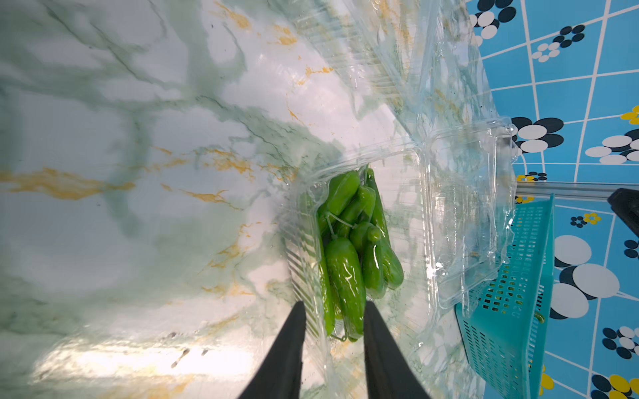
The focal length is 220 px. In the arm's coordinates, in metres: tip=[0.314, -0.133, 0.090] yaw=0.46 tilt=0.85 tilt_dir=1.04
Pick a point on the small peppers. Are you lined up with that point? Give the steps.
Small peppers: at (348, 248)
Spot straight below the gripper: (251, 264)
Offset right in the image ≈ 0.054 m
Offset up in the image ≈ 0.008 m
Image right, in the arm's axes = (cos(yaw), sin(yaw)) = (cos(0.46), sin(0.46)) = (0.896, 0.444)
Image up, in the arm's axes = (-sin(yaw), cos(yaw)) = (-0.444, 0.896)
Move = offset right × image right + offset up × image up = 0.054 × (0.896, 0.444) + 0.008 × (-0.444, 0.896) = (0.045, 0.031) m
Goal = tip + move = (0.314, -0.133) + (0.045, 0.031) = (0.359, -0.102) m
Distance to move = √(0.045² + 0.031²) = 0.055 m
Lined up (within 0.02 m)? 0.055 ≥ 0.02, so no
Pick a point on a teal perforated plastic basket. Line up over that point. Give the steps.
Teal perforated plastic basket: at (518, 338)
Spot straight below the gripper: (251, 264)
Offset right in the image ≈ 0.323 m
Offset up in the image ≈ -0.152 m
Image right, in the arm's axes = (cos(yaw), sin(yaw)) = (cos(0.46), sin(0.46)) = (0.896, 0.444)
Image up, in the arm's axes = (-sin(yaw), cos(yaw)) = (-0.444, 0.896)
Move = offset right × image right + offset up × image up = 0.323 × (0.896, 0.444) + (-0.152) × (-0.444, 0.896) = (0.357, 0.007) m
Goal = tip + move = (0.314, -0.133) + (0.357, 0.007) = (0.671, -0.126) m
Distance to move = √(0.357² + 0.007²) = 0.357 m
Lined up before moving (within 0.02 m)? 0.357 ≥ 0.02, so no
